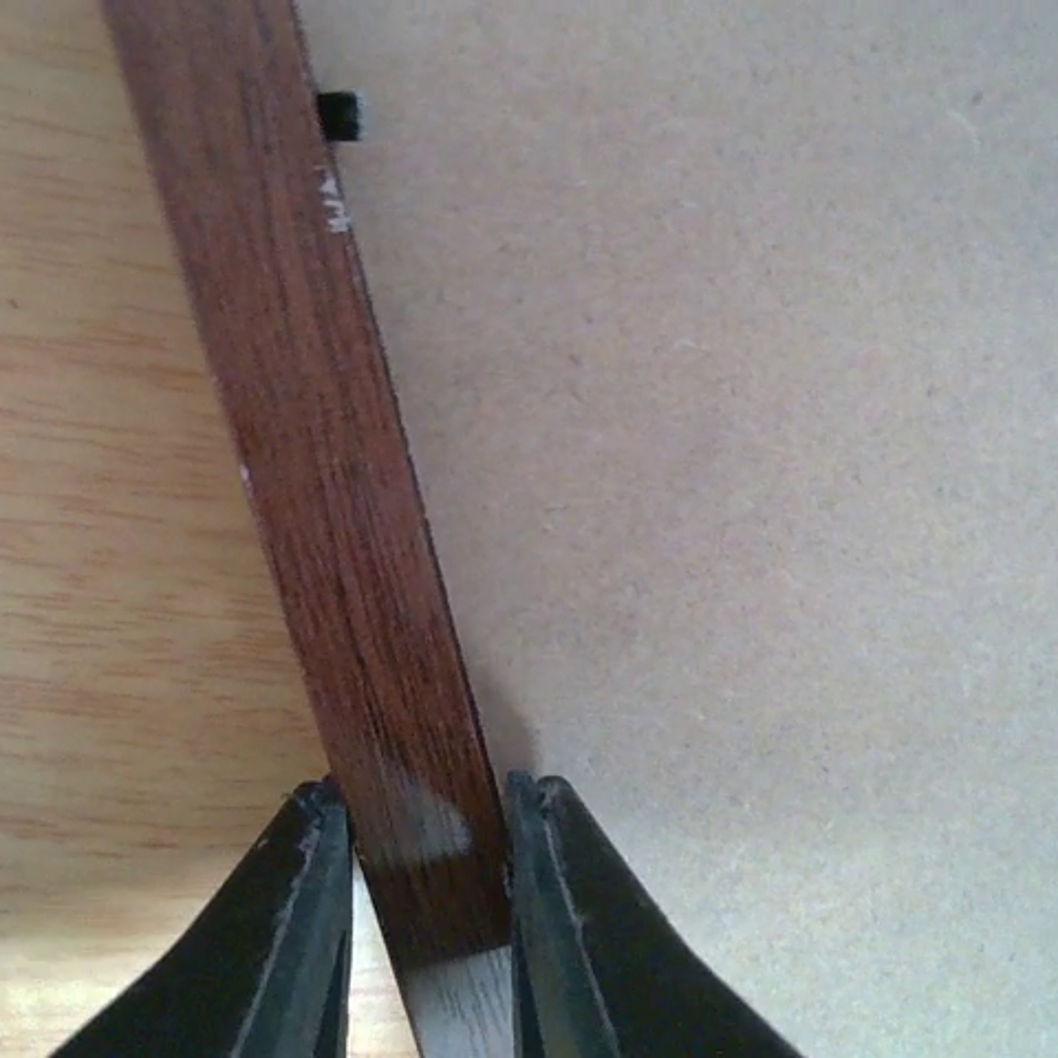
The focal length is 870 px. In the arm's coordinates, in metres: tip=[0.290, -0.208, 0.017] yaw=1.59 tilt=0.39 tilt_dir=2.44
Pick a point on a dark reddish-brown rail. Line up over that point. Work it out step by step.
Dark reddish-brown rail: pixel (217, 67)
Going straight down, the gripper lands at: (432, 828)
Offset right in the picture ≈ -0.022 m
Offset up in the picture ≈ 0.074 m
Picture right, in the arm's axes = (cos(yaw), sin(yaw)) = (cos(1.59), sin(1.59)) = (-0.019, 1.000)
Picture up, in the arm's axes = (-sin(yaw), cos(yaw)) = (-1.000, -0.019)
Move = offset right × picture right + offset up × picture up = -0.022 × (-0.019, 1.000) + 0.074 × (-1.000, -0.019) = (-0.074, -0.023) m
New position = tip + move = (0.290, -0.208) + (-0.074, -0.023) = (0.216, -0.231) m
Length of the move = √((-0.074)² + (-0.023)²) = 0.077 m
Lined up before moving (within 0.02 m)? 0.077 ≥ 0.02, so no
